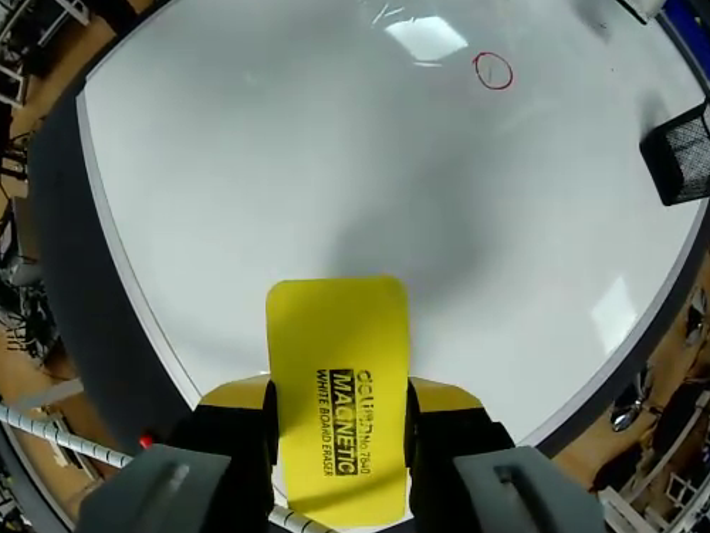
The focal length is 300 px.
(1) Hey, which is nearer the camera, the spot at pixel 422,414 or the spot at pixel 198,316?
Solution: Pretty sure it's the spot at pixel 422,414.
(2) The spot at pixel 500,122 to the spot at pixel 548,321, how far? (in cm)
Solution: That's roughly 15.1cm.
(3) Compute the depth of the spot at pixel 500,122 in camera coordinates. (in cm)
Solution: It's about 18.5cm away.
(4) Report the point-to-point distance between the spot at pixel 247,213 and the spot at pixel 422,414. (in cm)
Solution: Somewhere around 16.8cm.
